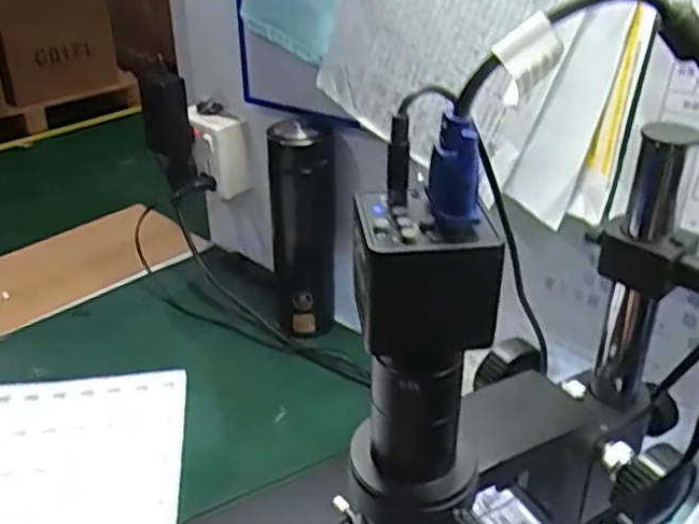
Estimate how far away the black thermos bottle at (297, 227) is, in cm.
76.6
